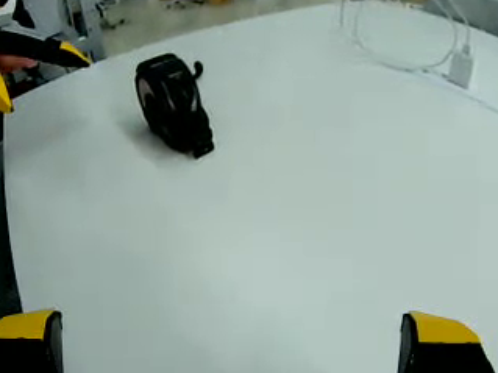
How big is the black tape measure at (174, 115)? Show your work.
Physical size ~ 9.6 cm
Edges: (166, 55), (179, 149)
Apparent size = sqrt((179 - 166)**2 + (149 - 55)**2) = 95 px
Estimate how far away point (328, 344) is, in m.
0.16
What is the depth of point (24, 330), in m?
0.08
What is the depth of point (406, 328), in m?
0.09
